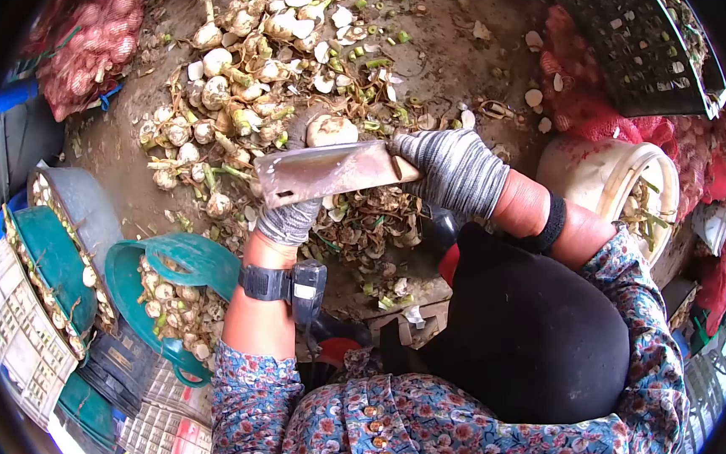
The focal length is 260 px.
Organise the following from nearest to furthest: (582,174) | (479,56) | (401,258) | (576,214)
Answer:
(576,214), (582,174), (479,56), (401,258)

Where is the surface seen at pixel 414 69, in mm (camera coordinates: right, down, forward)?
(87, -271, 381)

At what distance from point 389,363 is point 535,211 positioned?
0.794 ft

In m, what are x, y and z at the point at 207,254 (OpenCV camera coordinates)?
(-0.319, 0.055, 0.462)

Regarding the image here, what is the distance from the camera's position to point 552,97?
350 millimetres

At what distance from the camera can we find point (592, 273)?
193 millimetres

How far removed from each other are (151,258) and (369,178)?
0.376m

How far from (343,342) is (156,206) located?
1.928ft

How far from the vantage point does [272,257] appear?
0.853 feet

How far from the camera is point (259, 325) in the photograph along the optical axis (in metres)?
0.258

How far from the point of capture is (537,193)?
0.229 m

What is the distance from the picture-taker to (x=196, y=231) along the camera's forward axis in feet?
1.753

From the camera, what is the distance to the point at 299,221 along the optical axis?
0.252 m

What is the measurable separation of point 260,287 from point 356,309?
43.2 cm

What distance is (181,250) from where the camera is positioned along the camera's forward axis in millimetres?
404

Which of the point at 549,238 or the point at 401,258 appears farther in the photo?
the point at 401,258

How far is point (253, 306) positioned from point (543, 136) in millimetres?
589

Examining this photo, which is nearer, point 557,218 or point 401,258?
point 557,218

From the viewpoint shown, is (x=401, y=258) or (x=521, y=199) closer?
(x=521, y=199)

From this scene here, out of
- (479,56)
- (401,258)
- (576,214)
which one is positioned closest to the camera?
(576,214)

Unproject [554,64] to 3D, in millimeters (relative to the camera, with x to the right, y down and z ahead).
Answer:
(329, -286, 287)

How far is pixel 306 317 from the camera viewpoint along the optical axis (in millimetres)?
266

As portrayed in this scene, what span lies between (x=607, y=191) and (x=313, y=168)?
0.387 m
